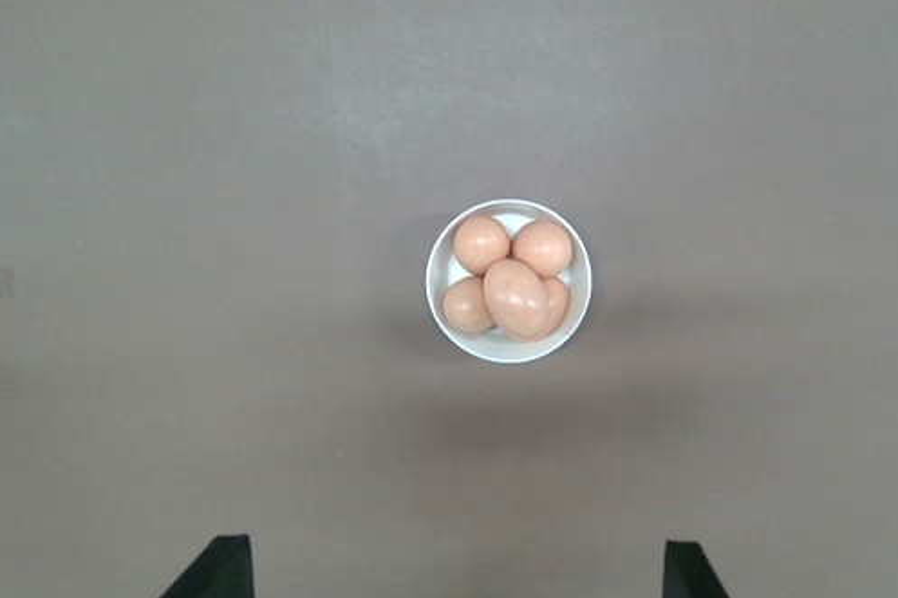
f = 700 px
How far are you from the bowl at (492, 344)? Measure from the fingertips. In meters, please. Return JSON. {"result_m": 0.361}
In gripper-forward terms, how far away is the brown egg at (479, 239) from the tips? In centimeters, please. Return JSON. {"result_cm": 34.0}
